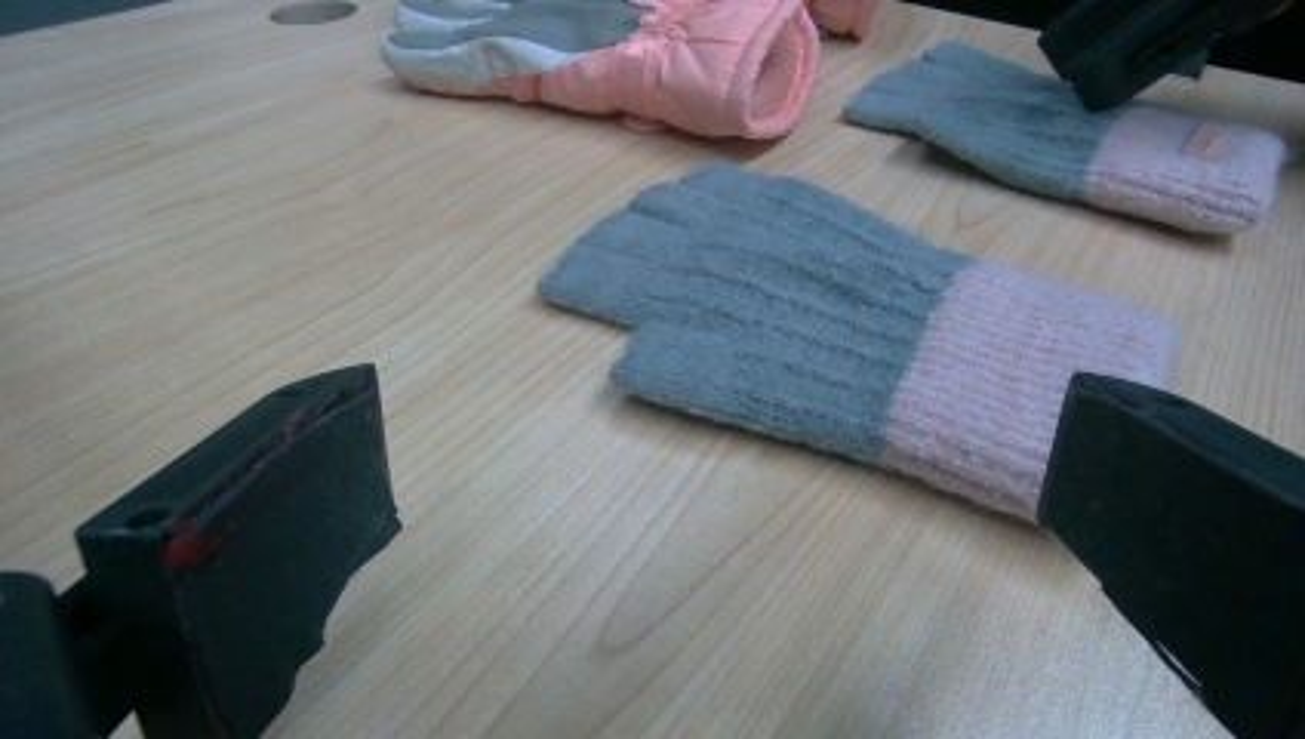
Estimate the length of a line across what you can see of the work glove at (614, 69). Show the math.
Physical span: about 18.6 cm
Edges: (392, 69), (814, 69)
Apparent span = 814 - 392 = 422 px
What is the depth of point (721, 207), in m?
0.21
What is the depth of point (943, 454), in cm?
14.3
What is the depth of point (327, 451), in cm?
7.9
